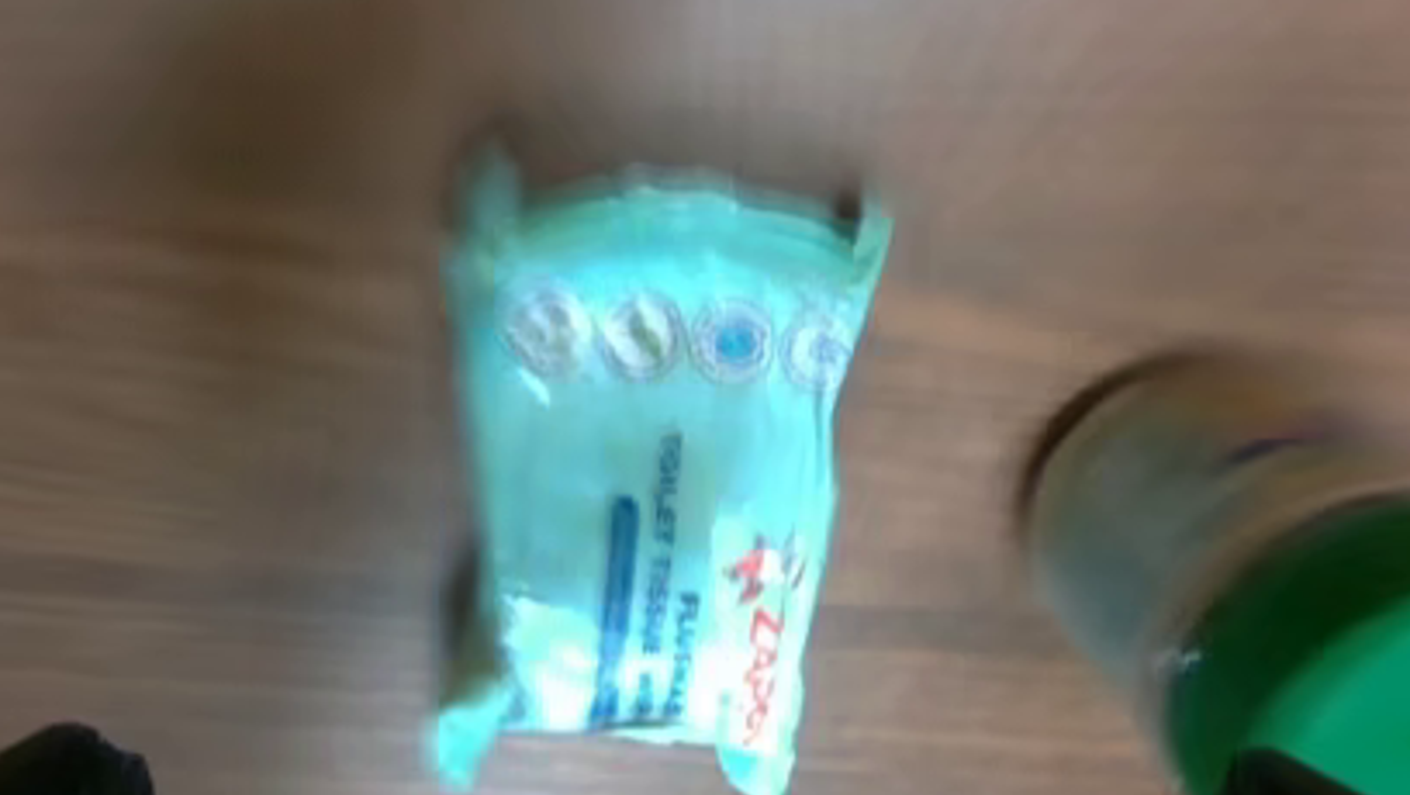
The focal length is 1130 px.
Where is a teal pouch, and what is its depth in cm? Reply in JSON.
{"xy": [665, 295], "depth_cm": 18.5}
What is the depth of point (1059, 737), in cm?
25.7
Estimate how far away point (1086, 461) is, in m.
0.217
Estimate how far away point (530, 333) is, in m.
0.185
